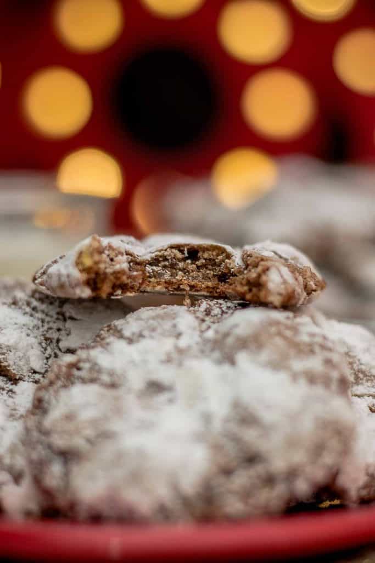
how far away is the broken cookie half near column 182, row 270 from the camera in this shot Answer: 20.9 cm
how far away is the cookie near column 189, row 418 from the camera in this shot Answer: 18.1 cm
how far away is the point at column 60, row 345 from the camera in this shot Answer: 21.4 cm
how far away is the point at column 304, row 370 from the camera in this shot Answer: 18.6 cm
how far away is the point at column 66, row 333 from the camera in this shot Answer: 21.6 cm
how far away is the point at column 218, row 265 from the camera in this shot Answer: 21.0 cm
